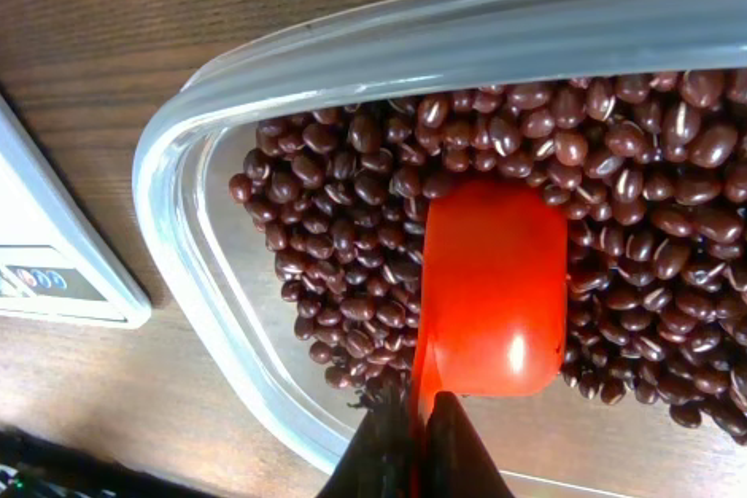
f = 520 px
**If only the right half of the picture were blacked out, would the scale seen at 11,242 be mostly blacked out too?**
no

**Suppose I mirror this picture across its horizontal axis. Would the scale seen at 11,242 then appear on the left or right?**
left

